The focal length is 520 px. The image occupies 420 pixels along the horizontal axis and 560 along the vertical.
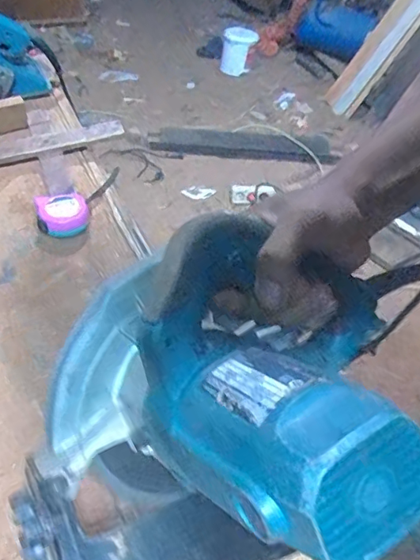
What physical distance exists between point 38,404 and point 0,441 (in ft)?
0.17

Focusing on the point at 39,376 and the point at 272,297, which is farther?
the point at 39,376

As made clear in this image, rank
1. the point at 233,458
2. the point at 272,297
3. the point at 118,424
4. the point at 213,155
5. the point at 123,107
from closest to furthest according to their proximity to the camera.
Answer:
the point at 233,458
the point at 272,297
the point at 118,424
the point at 213,155
the point at 123,107

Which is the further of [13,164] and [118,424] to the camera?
[13,164]

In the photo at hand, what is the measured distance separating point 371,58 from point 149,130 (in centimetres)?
115.0

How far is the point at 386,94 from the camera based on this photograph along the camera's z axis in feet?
8.53

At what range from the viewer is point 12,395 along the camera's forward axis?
549 millimetres

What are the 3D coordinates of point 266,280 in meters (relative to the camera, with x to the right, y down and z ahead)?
(0.032, 0.000, 0.313)

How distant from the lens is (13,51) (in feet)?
2.75

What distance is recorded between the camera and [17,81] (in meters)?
0.86

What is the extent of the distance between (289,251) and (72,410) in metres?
0.18

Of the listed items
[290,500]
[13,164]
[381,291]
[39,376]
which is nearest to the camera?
[290,500]

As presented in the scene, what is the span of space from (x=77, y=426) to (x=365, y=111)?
2.61m

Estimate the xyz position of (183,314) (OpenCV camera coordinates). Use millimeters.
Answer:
(-16, 20, 308)

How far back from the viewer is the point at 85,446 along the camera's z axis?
0.35 m

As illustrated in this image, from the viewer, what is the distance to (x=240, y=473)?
24.7 centimetres

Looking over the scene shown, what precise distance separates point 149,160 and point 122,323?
6.195 ft

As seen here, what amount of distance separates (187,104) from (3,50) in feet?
6.30

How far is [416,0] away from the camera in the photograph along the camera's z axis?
2.49 m

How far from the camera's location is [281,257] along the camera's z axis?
312 millimetres

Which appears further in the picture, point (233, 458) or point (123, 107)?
point (123, 107)

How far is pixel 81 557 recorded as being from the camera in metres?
0.35

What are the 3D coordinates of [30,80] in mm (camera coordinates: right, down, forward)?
(-311, -346, 878)
